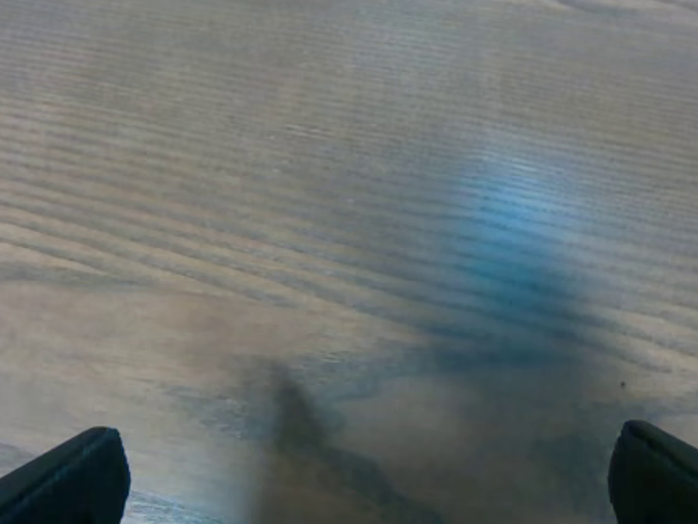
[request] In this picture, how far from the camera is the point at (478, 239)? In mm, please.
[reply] It's about 204 mm away.
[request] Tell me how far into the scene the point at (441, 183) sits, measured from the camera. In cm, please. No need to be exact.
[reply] The depth is 22 cm.
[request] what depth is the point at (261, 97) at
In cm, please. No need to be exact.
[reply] Close to 24 cm.
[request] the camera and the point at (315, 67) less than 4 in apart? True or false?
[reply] False
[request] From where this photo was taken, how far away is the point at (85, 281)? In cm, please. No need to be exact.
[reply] Approximately 20 cm.
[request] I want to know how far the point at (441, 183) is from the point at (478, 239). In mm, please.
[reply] Close to 29 mm.
